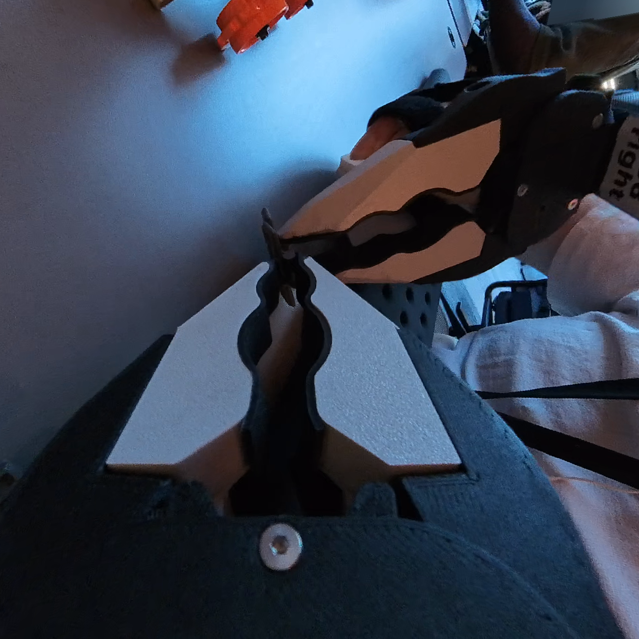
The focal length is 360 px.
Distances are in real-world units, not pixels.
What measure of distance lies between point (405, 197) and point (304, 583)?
13.8 cm

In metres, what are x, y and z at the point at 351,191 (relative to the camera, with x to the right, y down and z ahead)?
(0.012, -0.053, 0.145)

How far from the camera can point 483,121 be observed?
0.480 feet

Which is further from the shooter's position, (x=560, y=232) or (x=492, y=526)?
(x=560, y=232)

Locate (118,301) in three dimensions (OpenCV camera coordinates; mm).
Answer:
(-66, -7, 113)

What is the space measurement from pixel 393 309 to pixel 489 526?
0.169m

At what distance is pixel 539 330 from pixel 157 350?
0.322 meters

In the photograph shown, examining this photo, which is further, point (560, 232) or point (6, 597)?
point (560, 232)

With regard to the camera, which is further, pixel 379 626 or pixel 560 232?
pixel 560 232

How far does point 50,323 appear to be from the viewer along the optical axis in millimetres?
97

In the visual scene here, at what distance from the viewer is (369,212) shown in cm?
14.7

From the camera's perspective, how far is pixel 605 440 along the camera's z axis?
9.89 inches

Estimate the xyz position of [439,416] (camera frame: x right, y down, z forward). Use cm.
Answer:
(2.4, 1.9, 7.7)

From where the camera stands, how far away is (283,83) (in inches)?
7.89

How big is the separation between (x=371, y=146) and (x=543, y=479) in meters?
0.155

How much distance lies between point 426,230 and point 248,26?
121 mm

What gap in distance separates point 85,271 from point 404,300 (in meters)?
0.183

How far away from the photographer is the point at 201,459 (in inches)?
2.61

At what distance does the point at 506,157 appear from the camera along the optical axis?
164 millimetres

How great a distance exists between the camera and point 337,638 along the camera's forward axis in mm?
46

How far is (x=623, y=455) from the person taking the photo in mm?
230
